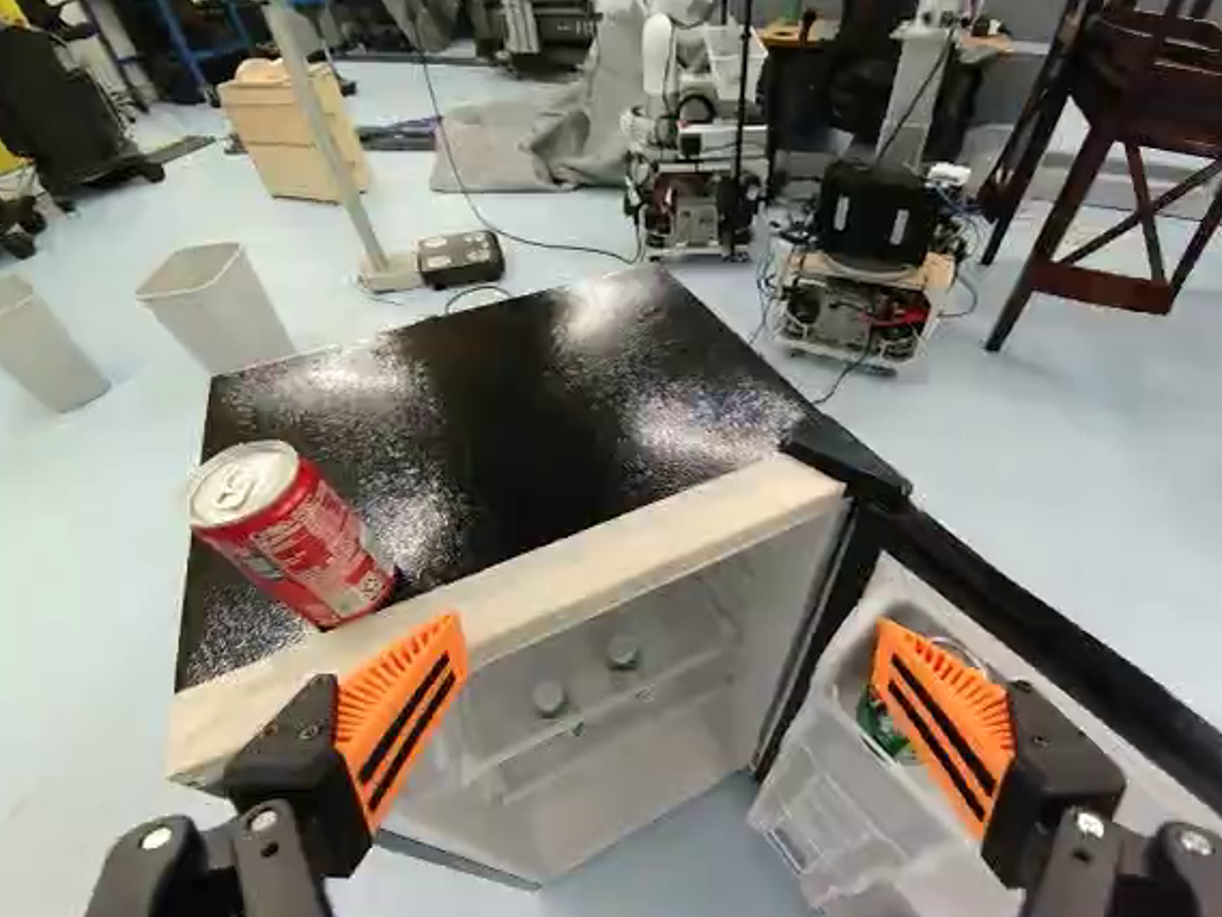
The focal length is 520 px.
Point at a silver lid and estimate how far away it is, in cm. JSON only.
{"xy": [242, 478], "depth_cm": 24.8}
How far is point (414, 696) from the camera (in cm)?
14.2
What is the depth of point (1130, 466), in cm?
149.5
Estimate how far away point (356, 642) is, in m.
0.31
